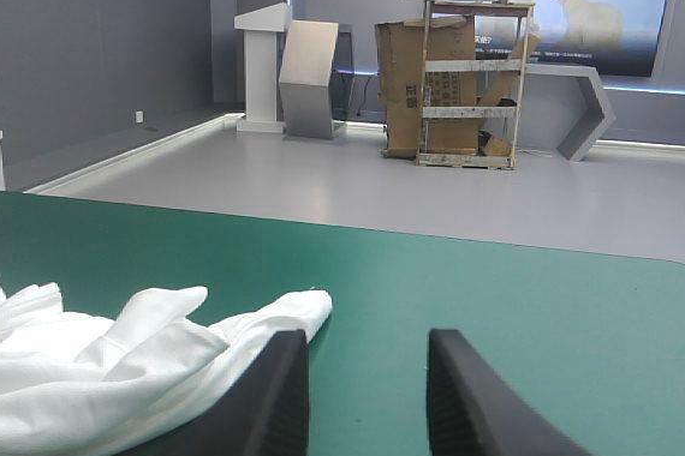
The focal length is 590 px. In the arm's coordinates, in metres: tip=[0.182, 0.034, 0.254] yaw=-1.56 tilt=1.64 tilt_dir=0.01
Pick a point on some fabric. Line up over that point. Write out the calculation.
Fabric: at (76, 388)
Going straight down, the gripper lands: below the picture
Offset right in the picture ≈ -0.149 m
Offset up in the picture ≈ 0.181 m
Picture right, in the arm's axes = (cos(yaw), sin(yaw)) = (cos(-1.56), sin(-1.56)) = (0.011, -1.000)
Picture up, in the arm's axes = (-sin(yaw), cos(yaw)) = (1.000, 0.011)
Move = offset right * picture right + offset up * picture up = -0.149 * (0.011, -1.000) + 0.181 * (1.000, 0.011) = (0.179, 0.151) m
New position = tip + move = (0.182, 0.034) + (0.179, 0.151) = (0.361, 0.185) m
Distance to move = sqrt(0.179^2 + 0.151^2) = 0.234 m
Lined up already (within 0.02 m)? 0.234 >= 0.02, so no
